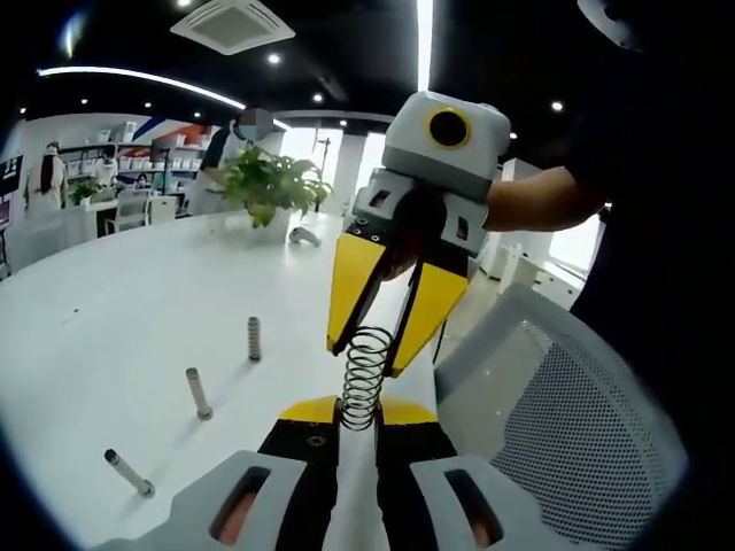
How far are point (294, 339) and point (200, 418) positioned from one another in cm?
17.7

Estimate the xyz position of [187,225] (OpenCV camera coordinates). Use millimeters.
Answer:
(-796, -265, 862)

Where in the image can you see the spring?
(365,380)

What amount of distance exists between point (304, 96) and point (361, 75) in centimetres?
140.2

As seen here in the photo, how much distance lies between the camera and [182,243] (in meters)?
0.612

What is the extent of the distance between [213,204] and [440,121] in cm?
150.0

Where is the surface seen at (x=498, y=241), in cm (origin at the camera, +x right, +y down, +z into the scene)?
(275.1, -87.1, 436.0)

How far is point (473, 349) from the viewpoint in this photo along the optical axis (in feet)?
0.941

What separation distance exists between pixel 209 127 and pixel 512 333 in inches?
230.30

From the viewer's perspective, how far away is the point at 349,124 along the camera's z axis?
439.6cm

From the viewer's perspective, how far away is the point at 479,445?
0.643 feet

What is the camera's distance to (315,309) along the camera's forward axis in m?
0.415

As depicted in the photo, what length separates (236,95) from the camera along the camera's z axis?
315.3 cm

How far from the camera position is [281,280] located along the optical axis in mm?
502

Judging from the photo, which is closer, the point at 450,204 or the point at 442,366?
the point at 450,204

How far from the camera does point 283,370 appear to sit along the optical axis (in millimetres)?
261

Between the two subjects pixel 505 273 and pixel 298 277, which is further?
pixel 505 273

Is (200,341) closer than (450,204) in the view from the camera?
No
